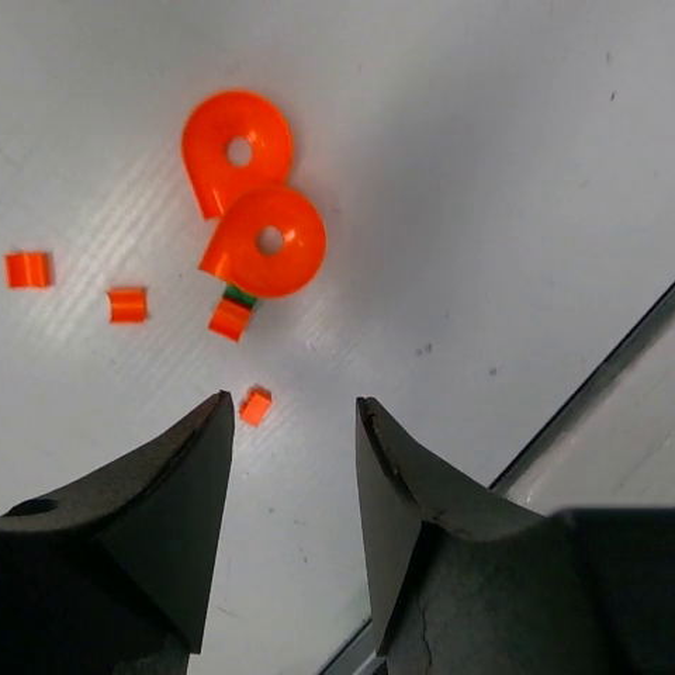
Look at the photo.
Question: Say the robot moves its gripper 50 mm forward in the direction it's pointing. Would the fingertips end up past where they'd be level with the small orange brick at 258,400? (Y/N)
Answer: N

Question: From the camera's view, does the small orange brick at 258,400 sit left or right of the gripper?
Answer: left

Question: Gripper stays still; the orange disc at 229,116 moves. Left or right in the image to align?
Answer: right

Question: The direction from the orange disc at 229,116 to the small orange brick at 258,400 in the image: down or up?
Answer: down

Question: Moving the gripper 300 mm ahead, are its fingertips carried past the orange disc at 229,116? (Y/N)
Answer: Y

